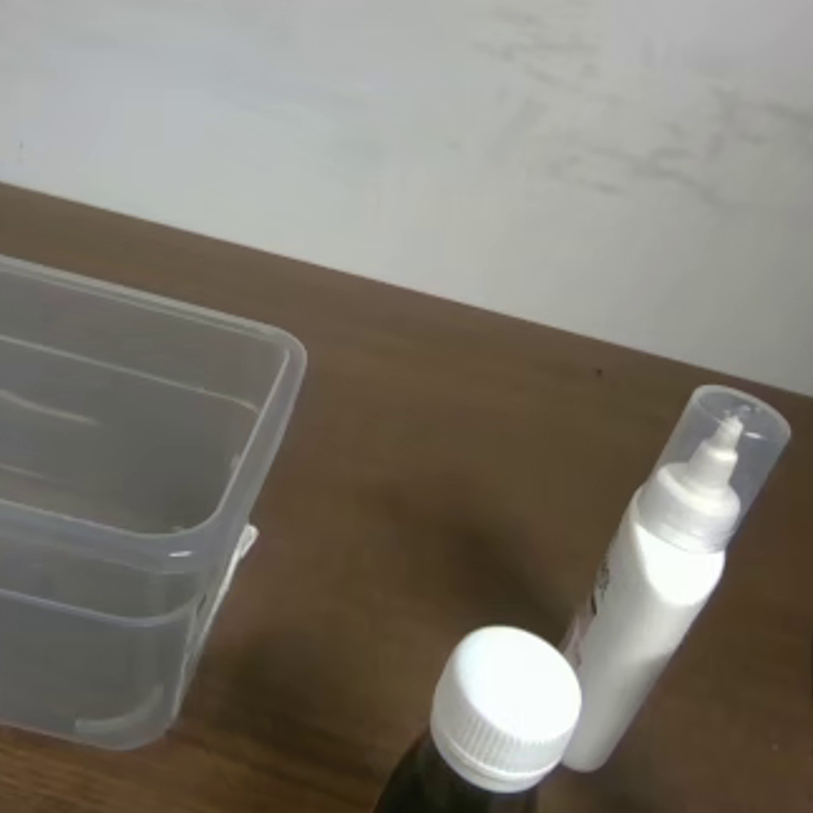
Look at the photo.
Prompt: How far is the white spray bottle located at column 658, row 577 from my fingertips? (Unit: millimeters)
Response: About 174 millimeters from the white spray bottle located at column 658, row 577.

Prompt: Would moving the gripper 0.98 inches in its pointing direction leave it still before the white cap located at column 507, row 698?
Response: Yes

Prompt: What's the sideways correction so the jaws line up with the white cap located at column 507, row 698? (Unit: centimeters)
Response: Something like 3.0 centimeters right.

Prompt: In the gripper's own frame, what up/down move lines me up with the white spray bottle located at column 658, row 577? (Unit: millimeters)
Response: The up/down move of the end effector in its own frame that lines it up with the white spray bottle located at column 658, row 577 is 88 millimeters down.

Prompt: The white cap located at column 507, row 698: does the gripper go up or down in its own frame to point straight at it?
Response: In the end effector's frame, pointing straight at the white cap located at column 507, row 698 requires the gripper to move down.

